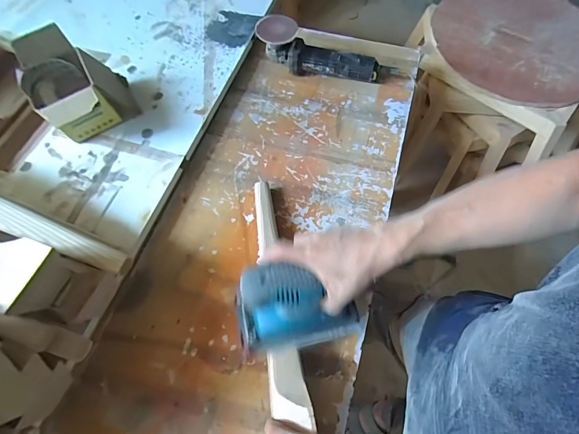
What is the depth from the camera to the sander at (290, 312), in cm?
49.8
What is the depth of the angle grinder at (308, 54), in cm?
85.3
